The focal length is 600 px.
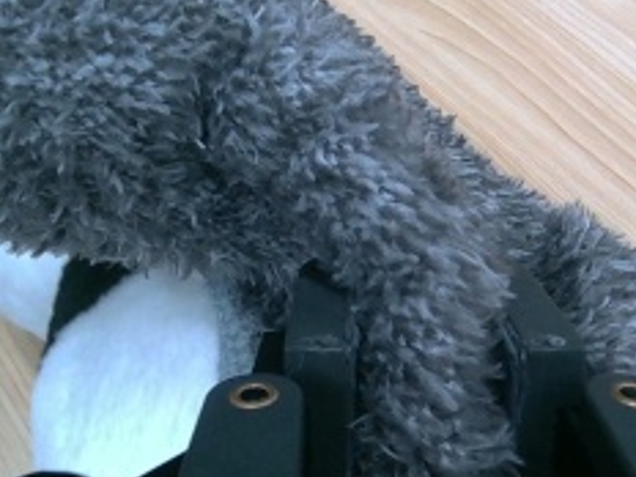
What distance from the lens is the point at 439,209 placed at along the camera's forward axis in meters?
0.086

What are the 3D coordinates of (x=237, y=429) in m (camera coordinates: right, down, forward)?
(-0.009, 0.021, 0.064)

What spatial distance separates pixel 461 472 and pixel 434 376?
13mm

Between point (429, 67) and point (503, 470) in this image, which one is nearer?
point (503, 470)

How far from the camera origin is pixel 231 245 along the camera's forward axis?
0.100 m

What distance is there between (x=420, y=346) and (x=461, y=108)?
0.255 metres

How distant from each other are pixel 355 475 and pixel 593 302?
53 mm

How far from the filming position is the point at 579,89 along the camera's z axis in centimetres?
31.1

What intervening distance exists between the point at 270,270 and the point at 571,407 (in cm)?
5.0

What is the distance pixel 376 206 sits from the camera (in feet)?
0.277

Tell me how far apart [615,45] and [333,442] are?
32.7cm

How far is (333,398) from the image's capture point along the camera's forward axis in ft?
0.245

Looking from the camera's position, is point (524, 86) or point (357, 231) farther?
point (524, 86)

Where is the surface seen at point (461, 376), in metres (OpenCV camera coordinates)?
(0.019, 0.019, 0.078)

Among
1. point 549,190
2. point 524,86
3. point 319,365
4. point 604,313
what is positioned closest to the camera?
point 319,365

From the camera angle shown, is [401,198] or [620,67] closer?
[401,198]

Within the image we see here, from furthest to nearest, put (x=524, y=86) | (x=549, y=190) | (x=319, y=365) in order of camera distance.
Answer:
(x=524, y=86) → (x=549, y=190) → (x=319, y=365)

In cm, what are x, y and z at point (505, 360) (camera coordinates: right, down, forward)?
(2.5, 1.7, 7.8)

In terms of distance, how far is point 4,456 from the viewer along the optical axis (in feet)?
0.804

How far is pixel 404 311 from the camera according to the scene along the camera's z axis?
0.081m

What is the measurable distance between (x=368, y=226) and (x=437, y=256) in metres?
0.010

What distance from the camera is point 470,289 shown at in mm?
81

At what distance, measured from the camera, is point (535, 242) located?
0.115 meters
